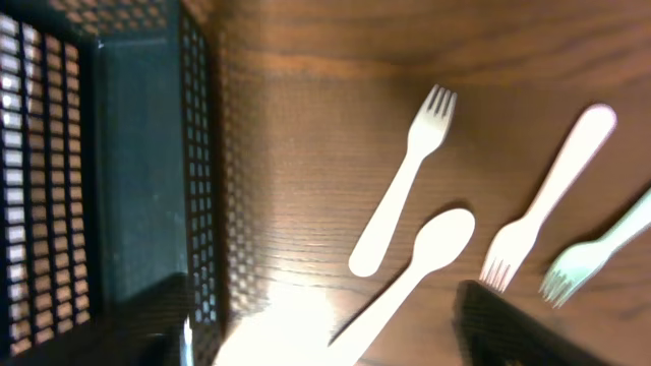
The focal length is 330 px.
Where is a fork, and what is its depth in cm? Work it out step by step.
Location: (430, 123)
Edges: (360, 276), (447, 90)
Apparent span = sqrt((447 - 360)**2 + (276 - 90)**2) = 205 px
Physical span ~ 16.4 cm
Depth = focal length * physical span / apparent span = 330 * 16.4 / 205 = 26.4 cm
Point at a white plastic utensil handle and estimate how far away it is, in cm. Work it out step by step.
Location: (597, 120)
Edges: (534, 221), (607, 106)
Apparent span = sqrt((607 - 534)**2 + (221 - 106)**2) = 136 px
Physical span ~ 10.5 cm
Depth = focal length * physical span / apparent span = 330 * 10.5 / 136 = 25.5 cm
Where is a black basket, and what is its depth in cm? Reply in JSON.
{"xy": [109, 212], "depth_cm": 27.1}
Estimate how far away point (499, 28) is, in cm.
26.0
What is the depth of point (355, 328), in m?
0.27
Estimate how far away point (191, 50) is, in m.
0.22
